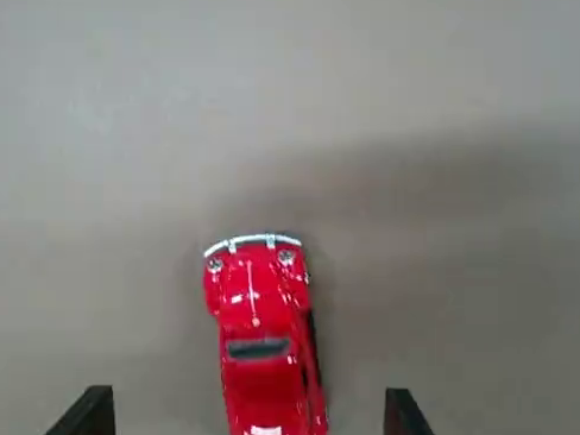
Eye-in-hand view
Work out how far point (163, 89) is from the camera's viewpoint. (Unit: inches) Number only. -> 7.8
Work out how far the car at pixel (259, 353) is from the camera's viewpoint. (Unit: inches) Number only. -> 7.2
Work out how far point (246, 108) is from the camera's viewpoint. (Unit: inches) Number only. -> 7.8
